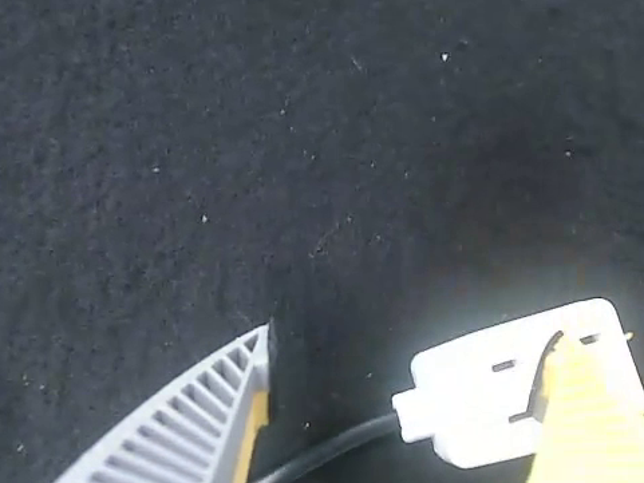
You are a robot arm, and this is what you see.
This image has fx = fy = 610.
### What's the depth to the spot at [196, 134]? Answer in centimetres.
approx. 16.4 cm

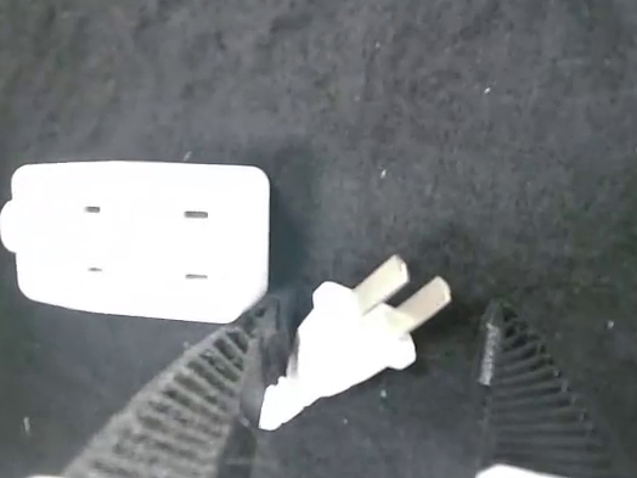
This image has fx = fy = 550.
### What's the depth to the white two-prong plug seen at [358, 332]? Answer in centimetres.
approx. 11.5 cm

